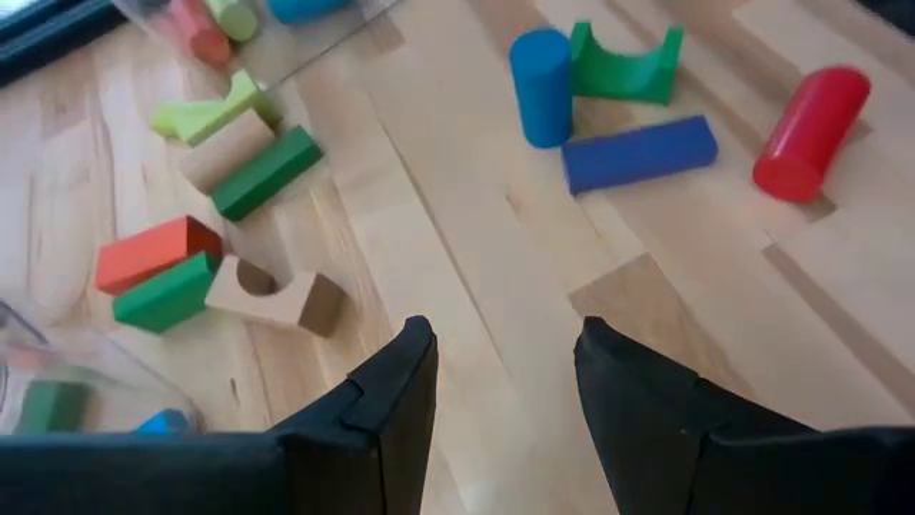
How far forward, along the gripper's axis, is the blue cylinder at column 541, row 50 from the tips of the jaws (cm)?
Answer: About 14.7 centimeters along the axis.
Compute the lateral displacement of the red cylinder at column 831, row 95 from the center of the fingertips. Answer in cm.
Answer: Estimate: 16.1 centimeters right.
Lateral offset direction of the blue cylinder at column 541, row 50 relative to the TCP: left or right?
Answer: Right.
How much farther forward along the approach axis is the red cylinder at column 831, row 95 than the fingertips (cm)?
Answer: 13.1 centimeters more.
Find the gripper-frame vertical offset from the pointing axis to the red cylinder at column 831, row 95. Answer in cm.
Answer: Move 5.6 centimeters up.
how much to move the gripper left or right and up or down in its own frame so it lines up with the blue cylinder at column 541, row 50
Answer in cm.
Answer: Move 2.7 centimeters right and 7.5 centimeters up.
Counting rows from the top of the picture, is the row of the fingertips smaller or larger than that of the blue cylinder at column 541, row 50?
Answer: The row number is larger for the fingertips.
